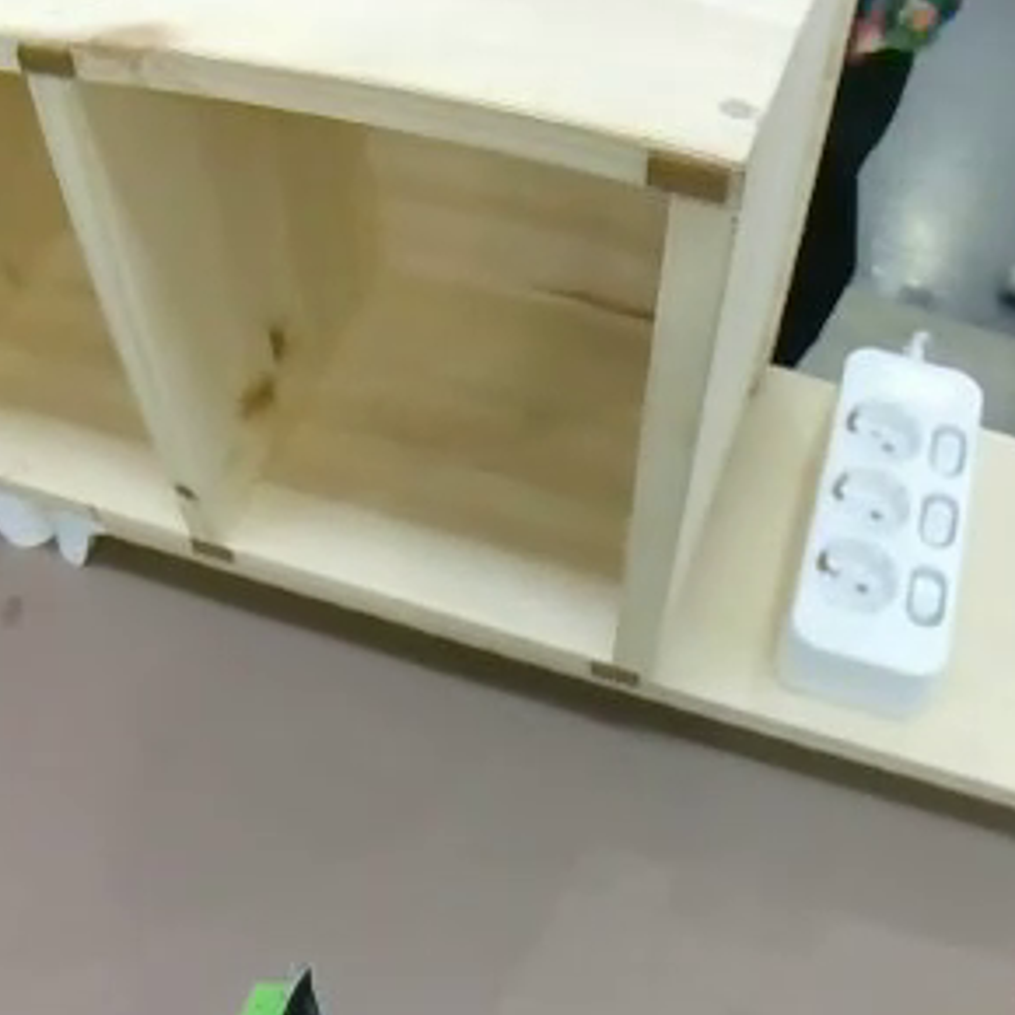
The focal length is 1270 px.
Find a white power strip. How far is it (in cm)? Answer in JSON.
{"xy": [869, 628], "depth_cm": 52.2}
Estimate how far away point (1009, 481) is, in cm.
61.8
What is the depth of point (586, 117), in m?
0.29
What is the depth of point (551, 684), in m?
0.60
